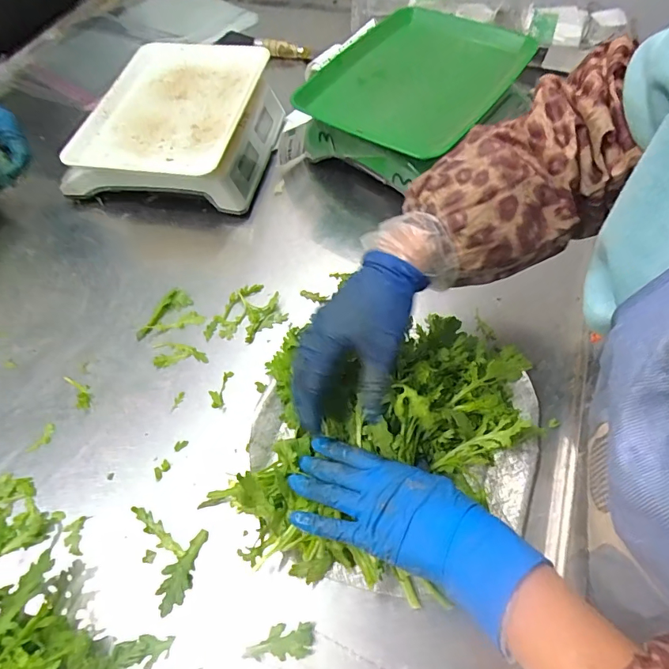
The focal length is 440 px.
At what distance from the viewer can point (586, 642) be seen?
0.233 metres

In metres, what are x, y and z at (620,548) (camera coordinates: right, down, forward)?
(0.199, 0.149, 0.309)

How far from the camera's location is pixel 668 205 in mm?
250

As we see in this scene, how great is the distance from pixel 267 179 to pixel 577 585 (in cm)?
58.2

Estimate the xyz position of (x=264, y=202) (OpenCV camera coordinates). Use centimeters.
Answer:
(-9.7, -18.3, 61.6)

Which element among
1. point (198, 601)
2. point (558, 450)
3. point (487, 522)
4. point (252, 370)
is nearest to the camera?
point (487, 522)

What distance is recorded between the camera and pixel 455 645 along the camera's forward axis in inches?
13.86

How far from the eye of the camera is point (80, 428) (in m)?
0.467

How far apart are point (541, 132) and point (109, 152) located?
499 mm

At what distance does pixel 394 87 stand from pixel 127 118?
1.164ft

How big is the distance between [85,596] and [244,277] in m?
0.357

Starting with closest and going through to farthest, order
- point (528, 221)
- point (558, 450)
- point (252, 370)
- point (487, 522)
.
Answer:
point (487, 522), point (528, 221), point (558, 450), point (252, 370)

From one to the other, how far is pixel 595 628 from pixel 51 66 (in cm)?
110.0

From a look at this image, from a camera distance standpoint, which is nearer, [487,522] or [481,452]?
[487,522]

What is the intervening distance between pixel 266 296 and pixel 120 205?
0.261 m

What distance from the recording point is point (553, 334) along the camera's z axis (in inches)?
19.59

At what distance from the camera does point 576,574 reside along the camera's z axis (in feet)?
1.174

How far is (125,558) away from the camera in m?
0.399

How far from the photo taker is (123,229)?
23.80 inches

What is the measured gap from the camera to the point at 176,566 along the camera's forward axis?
39.3 cm

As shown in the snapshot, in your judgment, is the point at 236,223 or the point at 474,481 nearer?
the point at 474,481

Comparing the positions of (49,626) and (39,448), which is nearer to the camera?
(49,626)

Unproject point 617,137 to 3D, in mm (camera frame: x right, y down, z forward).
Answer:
(195, -136, 307)
